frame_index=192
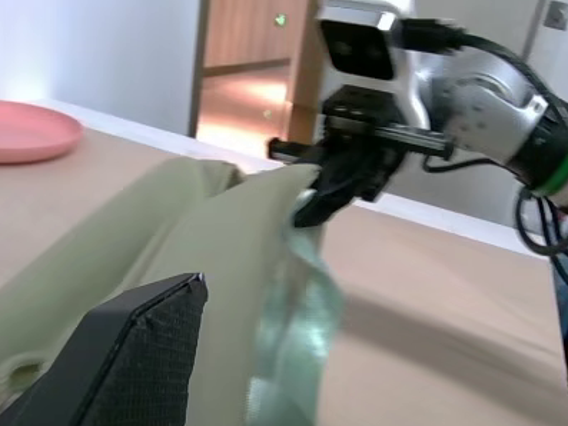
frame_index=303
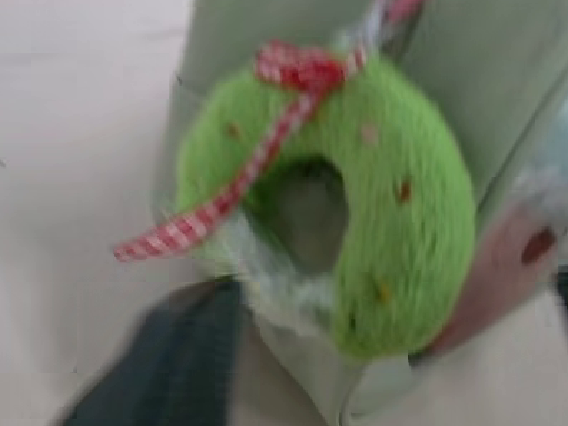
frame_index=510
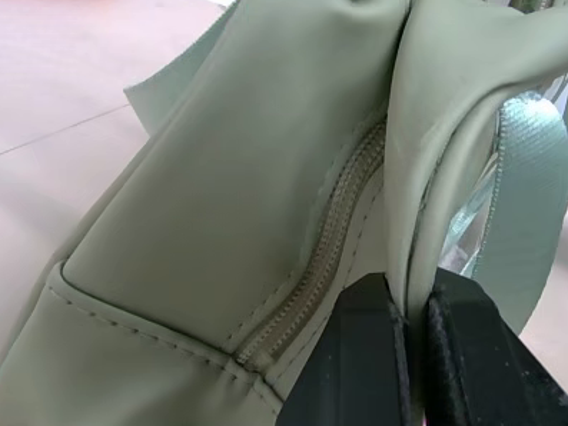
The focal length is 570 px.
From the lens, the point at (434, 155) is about 8.6 cm away.
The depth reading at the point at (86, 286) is 11.6 cm.
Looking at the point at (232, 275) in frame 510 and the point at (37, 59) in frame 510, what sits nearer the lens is the point at (232, 275) in frame 510.
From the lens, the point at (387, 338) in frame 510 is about 6.8 cm away.
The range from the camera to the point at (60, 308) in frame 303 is 17.1 cm.
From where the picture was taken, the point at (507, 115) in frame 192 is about 33.3 cm away.
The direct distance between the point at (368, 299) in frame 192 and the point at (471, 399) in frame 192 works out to 13.4 cm.
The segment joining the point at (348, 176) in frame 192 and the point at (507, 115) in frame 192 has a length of 10.5 cm.
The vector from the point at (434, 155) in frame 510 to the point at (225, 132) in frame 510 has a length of 4.1 cm.
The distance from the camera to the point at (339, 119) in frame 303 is 9.3 cm.
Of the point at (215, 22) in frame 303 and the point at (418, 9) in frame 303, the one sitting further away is the point at (215, 22) in frame 303.
